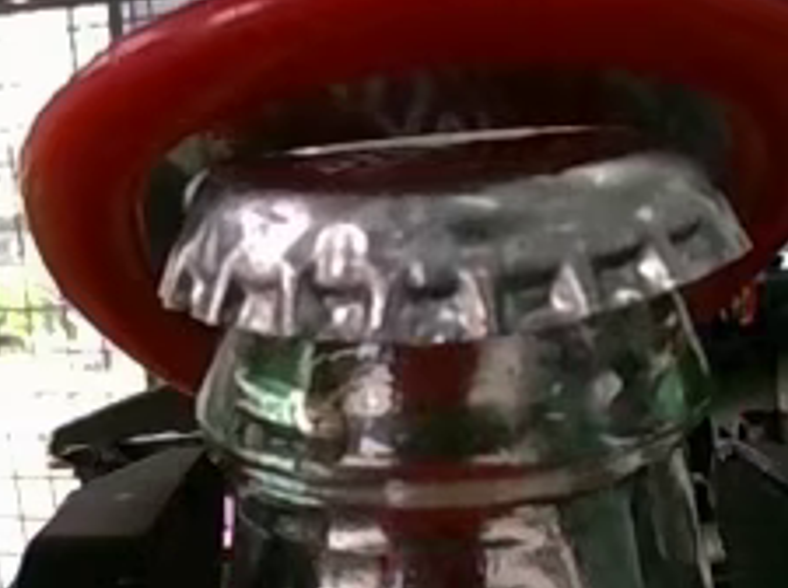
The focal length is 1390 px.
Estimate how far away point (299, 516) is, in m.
0.09
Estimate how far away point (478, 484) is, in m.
0.08
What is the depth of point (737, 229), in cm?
8.5
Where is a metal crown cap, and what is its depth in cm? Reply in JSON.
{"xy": [436, 236], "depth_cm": 7.4}
